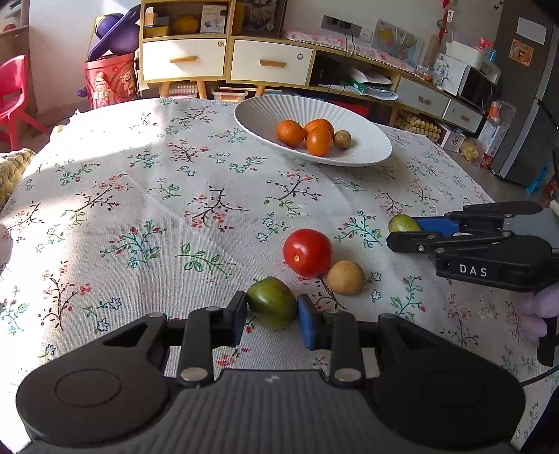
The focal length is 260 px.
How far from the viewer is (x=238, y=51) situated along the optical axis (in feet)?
2.926

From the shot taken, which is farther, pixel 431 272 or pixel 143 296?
pixel 431 272

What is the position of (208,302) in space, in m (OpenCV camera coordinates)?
(-0.042, 0.041, 0.164)

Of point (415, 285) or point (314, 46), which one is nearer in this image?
point (415, 285)

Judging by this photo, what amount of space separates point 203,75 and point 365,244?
3.558 ft

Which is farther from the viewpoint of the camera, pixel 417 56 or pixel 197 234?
pixel 417 56

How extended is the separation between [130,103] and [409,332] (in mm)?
469

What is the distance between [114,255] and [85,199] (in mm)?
84

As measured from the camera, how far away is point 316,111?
1.219 ft

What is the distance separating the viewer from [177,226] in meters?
0.202

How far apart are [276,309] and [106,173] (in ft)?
0.759

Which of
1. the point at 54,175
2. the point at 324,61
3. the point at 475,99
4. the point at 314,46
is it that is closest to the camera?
the point at 54,175

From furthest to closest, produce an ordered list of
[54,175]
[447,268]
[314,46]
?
[314,46] → [54,175] → [447,268]

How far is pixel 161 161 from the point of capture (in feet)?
0.860

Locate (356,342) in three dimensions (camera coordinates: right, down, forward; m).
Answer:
(0.028, 0.034, 0.078)

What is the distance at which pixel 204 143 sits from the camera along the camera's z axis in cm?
30.8

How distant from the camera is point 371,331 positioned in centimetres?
9.3

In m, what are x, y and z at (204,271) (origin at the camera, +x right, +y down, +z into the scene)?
(-0.048, 0.022, 0.180)

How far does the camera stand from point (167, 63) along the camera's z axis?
85.1 centimetres

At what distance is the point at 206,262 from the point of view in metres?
0.185

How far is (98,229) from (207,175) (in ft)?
0.394

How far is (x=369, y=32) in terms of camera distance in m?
1.100

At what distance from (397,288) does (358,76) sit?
1.369 m
